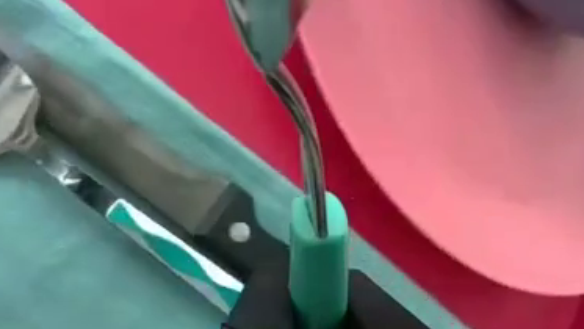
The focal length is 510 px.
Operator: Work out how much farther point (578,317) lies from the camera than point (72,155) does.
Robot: around 9 cm
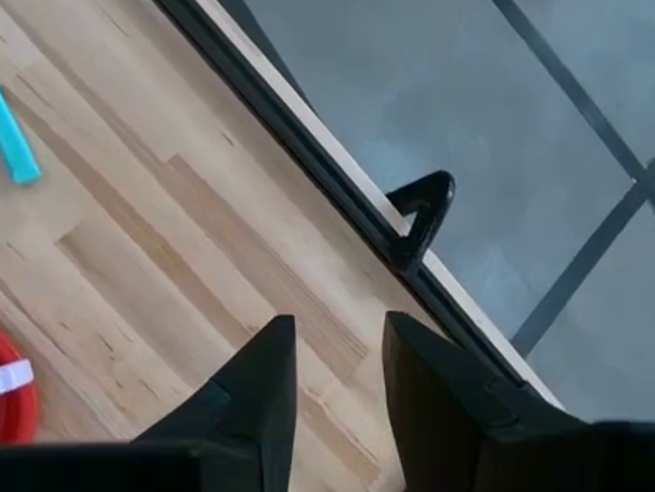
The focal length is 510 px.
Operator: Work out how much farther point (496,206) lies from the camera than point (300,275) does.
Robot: around 114 cm
